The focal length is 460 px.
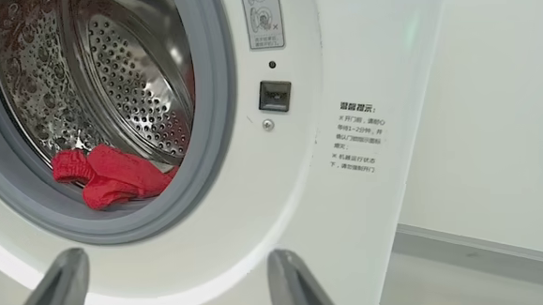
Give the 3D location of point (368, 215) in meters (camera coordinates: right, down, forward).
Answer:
(0.066, 0.044, 0.343)

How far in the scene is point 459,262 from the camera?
1022 mm

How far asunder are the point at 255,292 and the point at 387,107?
0.570 feet

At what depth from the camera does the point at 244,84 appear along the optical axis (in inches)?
14.01

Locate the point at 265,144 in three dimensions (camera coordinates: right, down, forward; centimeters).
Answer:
(-0.6, -0.6, 36.3)

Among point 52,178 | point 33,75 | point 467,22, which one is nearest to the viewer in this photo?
point 52,178

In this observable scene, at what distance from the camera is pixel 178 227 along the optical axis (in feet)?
1.33

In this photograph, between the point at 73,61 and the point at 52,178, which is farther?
the point at 73,61

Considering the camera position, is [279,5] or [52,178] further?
[52,178]

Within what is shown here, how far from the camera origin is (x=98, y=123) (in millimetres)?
758

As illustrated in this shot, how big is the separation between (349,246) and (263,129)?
0.350 feet

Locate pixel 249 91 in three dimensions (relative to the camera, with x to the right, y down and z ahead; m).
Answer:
(-0.018, -0.043, 0.356)

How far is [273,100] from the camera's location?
0.35 meters

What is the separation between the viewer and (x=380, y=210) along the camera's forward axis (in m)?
0.34

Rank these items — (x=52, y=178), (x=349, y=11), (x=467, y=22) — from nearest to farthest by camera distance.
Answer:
(x=349, y=11)
(x=52, y=178)
(x=467, y=22)

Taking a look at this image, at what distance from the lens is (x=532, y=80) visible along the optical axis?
86.0 centimetres

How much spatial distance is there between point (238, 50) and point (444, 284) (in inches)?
30.03

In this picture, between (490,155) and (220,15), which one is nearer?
(220,15)

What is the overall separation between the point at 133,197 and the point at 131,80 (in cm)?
33.6

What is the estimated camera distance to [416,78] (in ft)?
1.03

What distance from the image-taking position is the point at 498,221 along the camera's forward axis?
3.053 feet

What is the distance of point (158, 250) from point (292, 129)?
170 mm

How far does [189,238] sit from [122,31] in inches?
18.27
